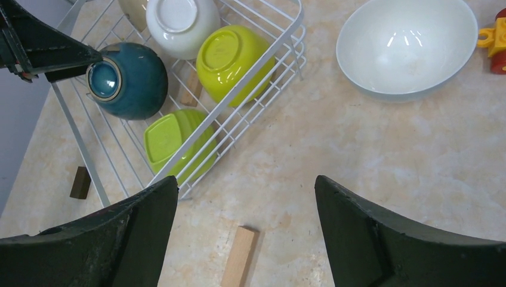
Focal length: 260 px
Input: from the fingertips, is the wooden block @ (x=246, y=234) under 12 cm away
True or false?
Output: False.
Input: What's the forward offset of the teal bowl @ (x=127, y=81) from the fingertips along the tool axis in cm? Use a full sentence.
Output: In the gripper's forward direction, the gap from the tips to the teal bowl @ (x=127, y=81) measures 21.8 cm.
Input: Measure the gap from the fingertips to the white bowl @ (x=408, y=39). Report lengths in cm. Use a full sentence.
Output: Measured at the fingertips, my distance to the white bowl @ (x=408, y=39) is 25.7 cm.
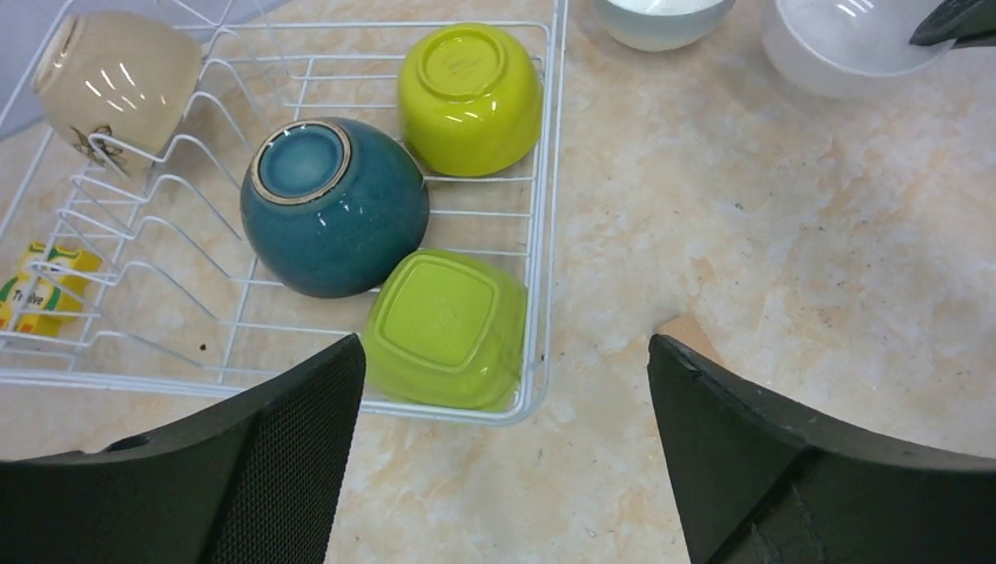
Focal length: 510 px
Input: from the fingertips, is the square lime green bowl @ (x=444, y=329) under 6 cm away
True or false?
Output: False.
Input: What's the forward offset of the round lime green bowl @ (x=468, y=79) from the fingertips along the tool axis in cm? Use a full sentence.
Output: In the gripper's forward direction, the gap from the tips to the round lime green bowl @ (x=468, y=79) measures 23.4 cm.
Input: Measure the gap from the fingertips to the dark teal bowl @ (x=334, y=185). Report lengths in cm. Use a full sentence.
Output: Measured at the fingertips, my distance to the dark teal bowl @ (x=334, y=185) is 18.4 cm.
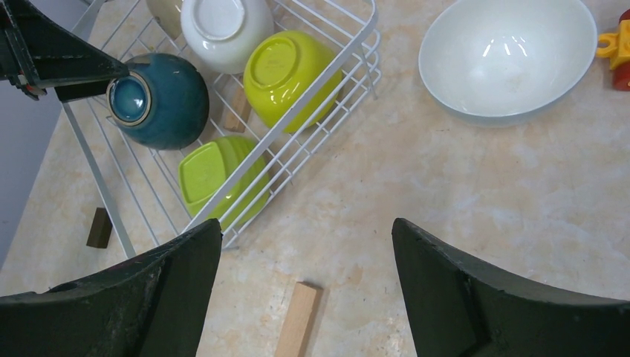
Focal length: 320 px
Input: from the fingertips, is the white bowl @ (x=506, y=56) under 50 cm away
True or false?
Output: True.
Input: What's the forward offset of the wooden block @ (x=307, y=293) from the fingertips along the tool axis in cm? Use a full sentence.
Output: In the gripper's forward direction, the gap from the tips to the wooden block @ (x=307, y=293) measures 3.8 cm.
Input: Measure the gap from the fingertips to the teal bowl @ (x=158, y=102). Report lengths in cm. Use a full sentence.
Output: Measured at the fingertips, my distance to the teal bowl @ (x=158, y=102) is 28.8 cm.
